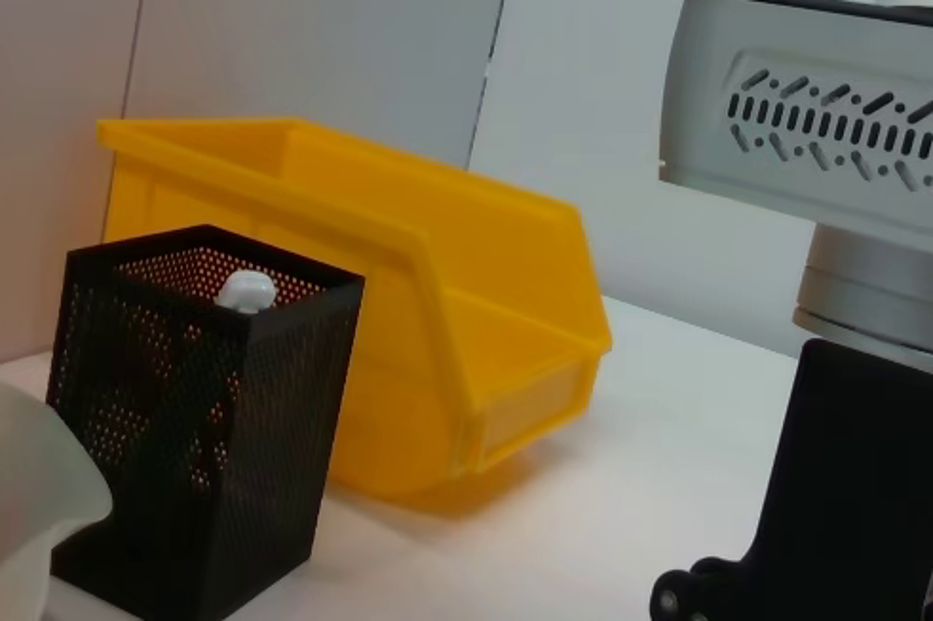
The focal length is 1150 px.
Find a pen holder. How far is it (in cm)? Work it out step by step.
Position in the image: (202, 403)
Edge pixels: (47, 399), (330, 451)
Size in pixels = sqrt((330 - 47)^2 + (451 - 399)^2) = 288 px
Physical size: about 9.6 cm
Distance = focal length * physical size / size in pixels = 1150 * 9.6 / 288 = 38.3 cm
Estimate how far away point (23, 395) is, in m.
0.388
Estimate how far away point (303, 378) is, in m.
0.385
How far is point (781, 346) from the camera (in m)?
0.859
